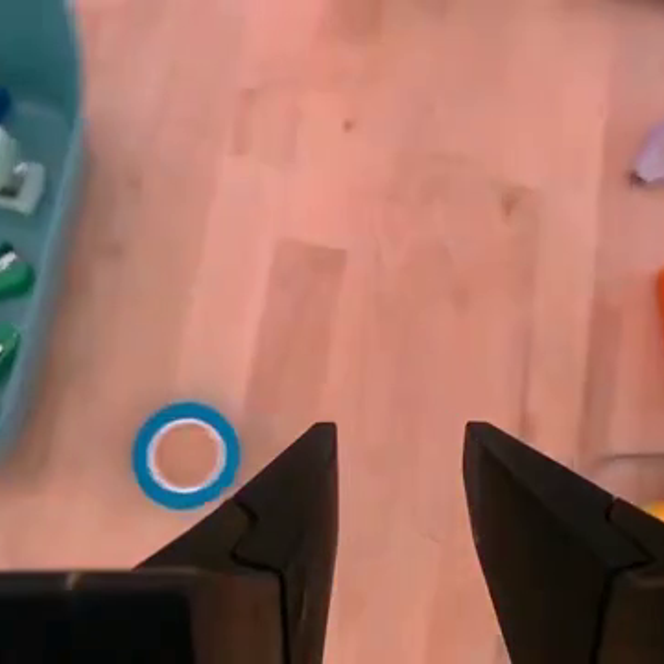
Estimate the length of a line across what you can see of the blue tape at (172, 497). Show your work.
Actual size ≈ 6.1 cm
Edge pixels: (147, 494), (224, 417)
Size in the image = √((224 − 147)² + (494 − 417)²) = 109 px
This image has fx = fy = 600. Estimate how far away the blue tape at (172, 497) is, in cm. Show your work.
Depth = focal length × actual size ÷ size in the image = 600 × 6.1 ÷ 109 = 33.6 cm
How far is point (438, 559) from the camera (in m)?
0.39
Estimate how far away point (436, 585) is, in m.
0.39
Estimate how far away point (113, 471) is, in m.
0.36
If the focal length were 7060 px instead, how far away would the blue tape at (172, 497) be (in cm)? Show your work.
Depth = focal length × actual size ÷ size in the image = 7060 × 6.1 ÷ 109 = 395.1 cm
